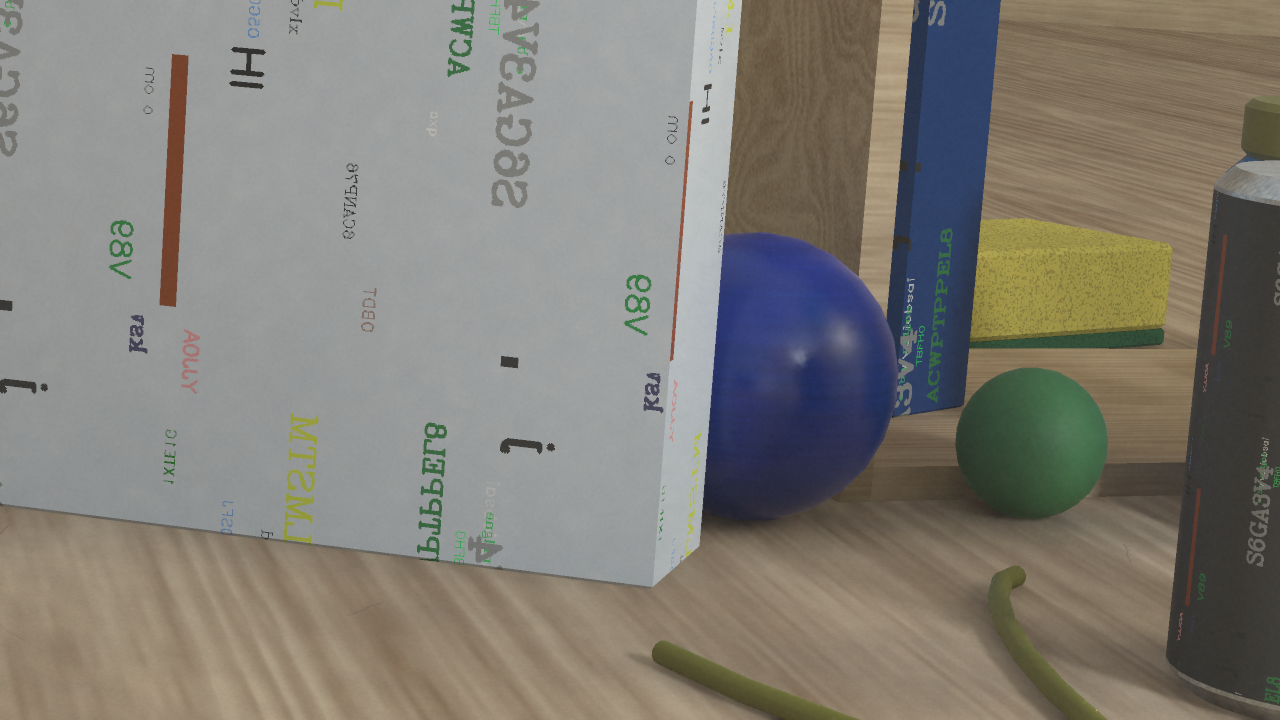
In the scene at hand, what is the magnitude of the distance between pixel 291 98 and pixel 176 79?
2.8cm

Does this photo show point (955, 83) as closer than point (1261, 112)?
No

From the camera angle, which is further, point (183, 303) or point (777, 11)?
point (777, 11)

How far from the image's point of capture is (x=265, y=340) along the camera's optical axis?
0.728 metres

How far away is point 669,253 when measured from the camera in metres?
0.702

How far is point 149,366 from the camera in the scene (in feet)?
2.413

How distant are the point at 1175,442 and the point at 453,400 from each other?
0.272 m

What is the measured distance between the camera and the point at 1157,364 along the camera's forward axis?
3.459ft

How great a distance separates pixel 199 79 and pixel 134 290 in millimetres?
52

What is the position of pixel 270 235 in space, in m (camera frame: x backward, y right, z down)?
(-0.724, -0.085, -0.029)

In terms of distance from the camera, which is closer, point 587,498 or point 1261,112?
point 587,498

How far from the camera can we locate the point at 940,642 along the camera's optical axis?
0.685 metres

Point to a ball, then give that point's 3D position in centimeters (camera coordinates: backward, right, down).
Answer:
(793, 379), at (-76.0, 3.7, 0.5)

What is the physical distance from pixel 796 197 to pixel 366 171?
6.76 inches

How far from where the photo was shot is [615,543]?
2.343ft

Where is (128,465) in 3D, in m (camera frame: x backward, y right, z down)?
(-0.740, -0.121, 0.025)

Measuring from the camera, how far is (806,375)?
76.1 centimetres

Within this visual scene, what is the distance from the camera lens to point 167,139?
727 millimetres
